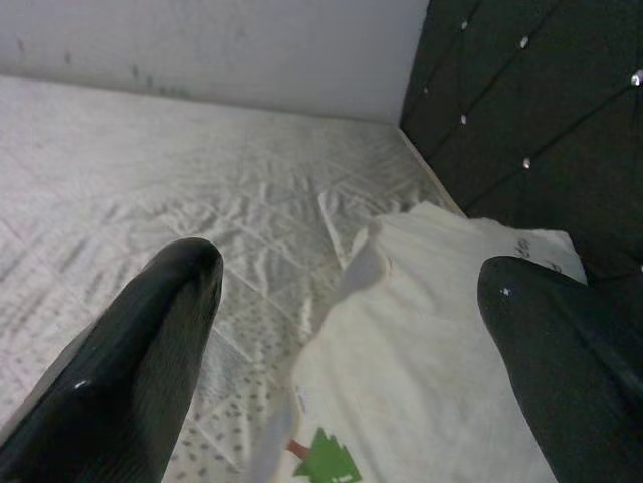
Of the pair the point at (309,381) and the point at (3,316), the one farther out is the point at (3,316).
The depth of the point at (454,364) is 337 mm.
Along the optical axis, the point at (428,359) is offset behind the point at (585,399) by 276 mm.
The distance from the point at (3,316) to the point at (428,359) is 506 mm.
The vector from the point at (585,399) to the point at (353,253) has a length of 523 mm.
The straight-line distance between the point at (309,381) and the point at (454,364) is 124 mm.
